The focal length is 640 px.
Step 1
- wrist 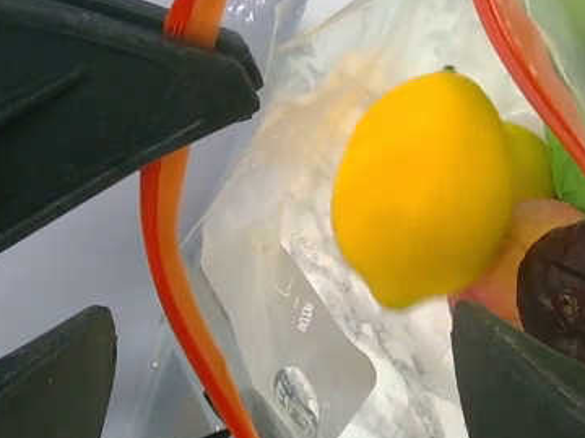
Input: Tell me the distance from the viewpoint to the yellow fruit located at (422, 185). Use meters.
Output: 0.219 m
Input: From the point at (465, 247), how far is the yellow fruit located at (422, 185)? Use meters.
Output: 0.026 m
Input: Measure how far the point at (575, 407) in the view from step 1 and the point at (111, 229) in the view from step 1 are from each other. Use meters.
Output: 0.603 m
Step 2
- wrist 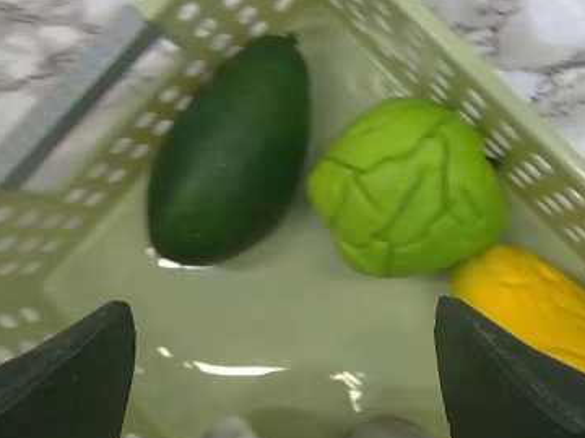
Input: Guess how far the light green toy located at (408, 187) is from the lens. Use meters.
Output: 0.211 m
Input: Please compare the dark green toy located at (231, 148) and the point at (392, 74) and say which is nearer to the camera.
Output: the dark green toy located at (231, 148)
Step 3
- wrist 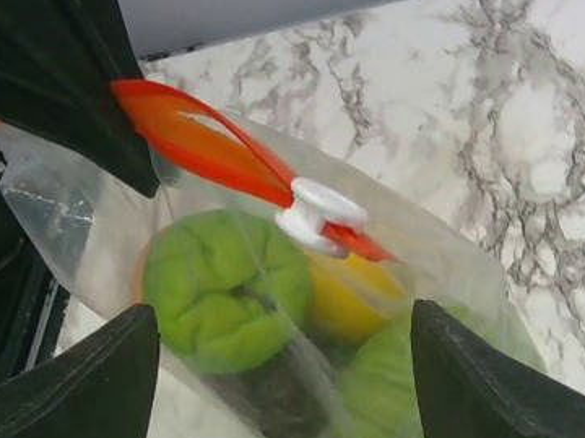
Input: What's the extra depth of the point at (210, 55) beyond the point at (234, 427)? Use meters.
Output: 0.265 m
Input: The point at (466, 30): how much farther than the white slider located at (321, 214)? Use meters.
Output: 0.399 m
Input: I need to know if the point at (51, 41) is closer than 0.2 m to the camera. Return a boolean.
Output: true
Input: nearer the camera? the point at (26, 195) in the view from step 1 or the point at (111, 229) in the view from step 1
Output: the point at (26, 195) in the view from step 1
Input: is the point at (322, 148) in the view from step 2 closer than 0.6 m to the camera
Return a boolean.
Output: true
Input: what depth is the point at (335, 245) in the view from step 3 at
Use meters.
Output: 0.147 m
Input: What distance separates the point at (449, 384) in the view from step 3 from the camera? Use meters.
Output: 0.109 m
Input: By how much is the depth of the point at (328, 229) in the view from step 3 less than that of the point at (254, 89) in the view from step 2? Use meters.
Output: 0.096 m
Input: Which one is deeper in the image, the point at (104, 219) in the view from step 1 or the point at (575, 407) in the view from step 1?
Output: the point at (104, 219) in the view from step 1
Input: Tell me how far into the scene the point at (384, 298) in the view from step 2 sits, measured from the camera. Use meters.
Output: 0.274 m
